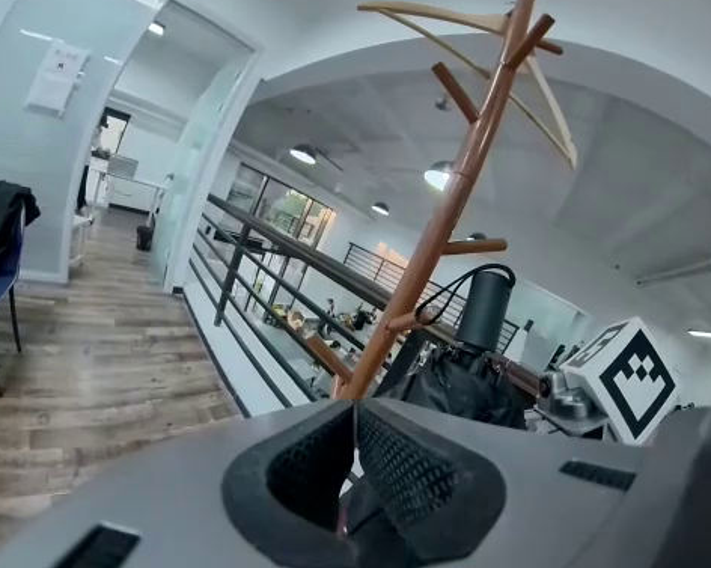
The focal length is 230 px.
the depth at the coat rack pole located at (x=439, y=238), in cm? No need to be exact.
~26 centimetres
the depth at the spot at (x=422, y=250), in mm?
~270 millimetres
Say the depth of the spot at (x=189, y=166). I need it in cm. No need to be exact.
~181 centimetres
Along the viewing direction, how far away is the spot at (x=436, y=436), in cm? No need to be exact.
~7 centimetres
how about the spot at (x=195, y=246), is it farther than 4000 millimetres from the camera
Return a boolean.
False
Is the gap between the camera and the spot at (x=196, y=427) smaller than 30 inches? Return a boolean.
False
